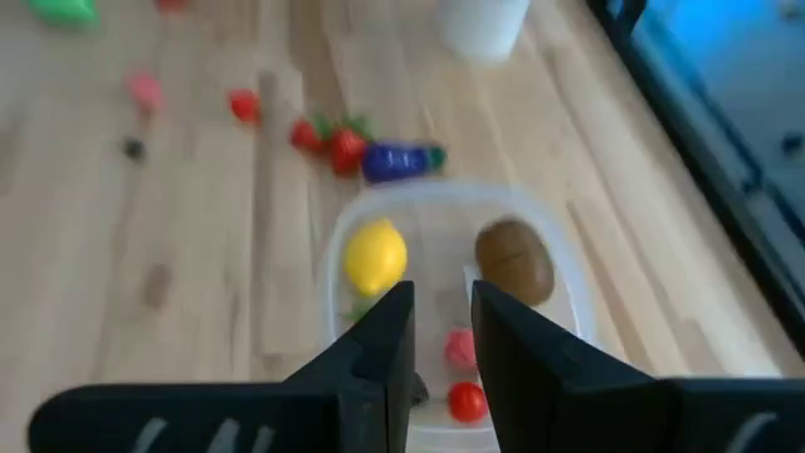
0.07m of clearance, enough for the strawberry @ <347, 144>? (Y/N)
Y
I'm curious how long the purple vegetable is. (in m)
The span of the purple vegetable along its longest direction is 0.072m.
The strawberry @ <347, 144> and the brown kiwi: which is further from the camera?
Between the strawberry @ <347, 144> and the brown kiwi, the object deeper in the scene is the strawberry.
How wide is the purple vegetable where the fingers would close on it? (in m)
The width of the purple vegetable is 0.029m.
